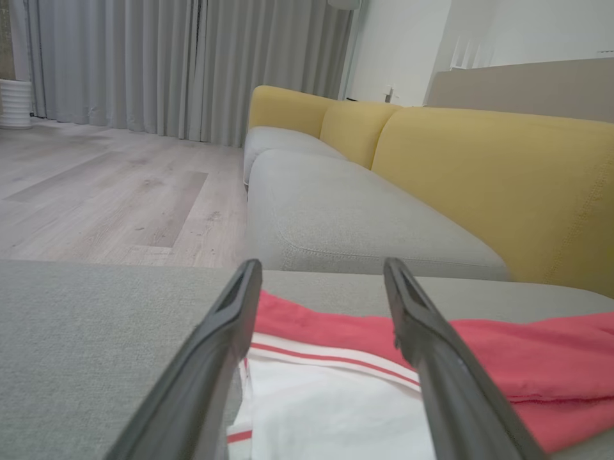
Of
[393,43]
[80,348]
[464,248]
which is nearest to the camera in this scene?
[80,348]

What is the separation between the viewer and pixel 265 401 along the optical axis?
0.603ft

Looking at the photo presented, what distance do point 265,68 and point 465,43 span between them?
220.9 centimetres

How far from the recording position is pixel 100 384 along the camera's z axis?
198 mm

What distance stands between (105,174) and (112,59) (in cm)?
192.9

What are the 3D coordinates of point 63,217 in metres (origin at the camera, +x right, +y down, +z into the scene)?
(-0.949, -0.049, 1.233)

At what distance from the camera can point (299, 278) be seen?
392 millimetres

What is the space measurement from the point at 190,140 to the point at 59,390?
3.502 meters

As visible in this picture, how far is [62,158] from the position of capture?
199.4 centimetres

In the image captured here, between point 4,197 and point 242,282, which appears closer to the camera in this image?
point 242,282

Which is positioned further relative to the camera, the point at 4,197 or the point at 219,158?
the point at 219,158

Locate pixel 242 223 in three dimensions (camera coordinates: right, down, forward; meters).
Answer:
(-0.304, -0.028, 1.499)

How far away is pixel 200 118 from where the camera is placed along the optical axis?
3.380 m

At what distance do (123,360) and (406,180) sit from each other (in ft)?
4.030

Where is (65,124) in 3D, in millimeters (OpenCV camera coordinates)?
(-2287, -1004, 3013)

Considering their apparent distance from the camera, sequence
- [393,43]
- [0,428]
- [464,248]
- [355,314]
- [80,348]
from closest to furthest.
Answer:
[0,428]
[80,348]
[355,314]
[464,248]
[393,43]

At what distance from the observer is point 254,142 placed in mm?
1915

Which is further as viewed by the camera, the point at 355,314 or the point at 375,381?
the point at 355,314

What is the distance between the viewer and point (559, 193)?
64.7cm

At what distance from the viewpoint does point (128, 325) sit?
10.03 inches

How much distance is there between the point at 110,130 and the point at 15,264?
3.365 meters

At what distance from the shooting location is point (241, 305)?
0.269 feet

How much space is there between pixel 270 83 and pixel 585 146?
3.221m
